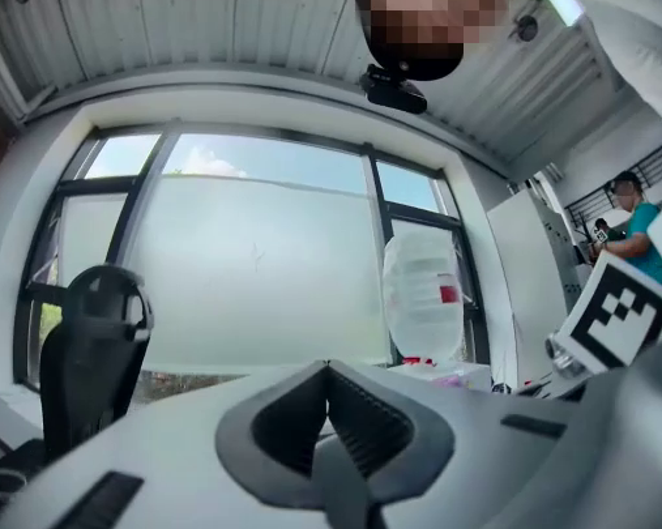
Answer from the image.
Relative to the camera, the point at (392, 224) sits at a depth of 143.8 cm.
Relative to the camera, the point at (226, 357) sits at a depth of 87.0 cm.
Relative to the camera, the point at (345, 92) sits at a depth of 121.3 cm.
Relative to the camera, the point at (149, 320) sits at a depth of 37.5 cm.
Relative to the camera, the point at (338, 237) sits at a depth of 127.4 cm.
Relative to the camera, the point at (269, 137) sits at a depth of 137.2 cm.
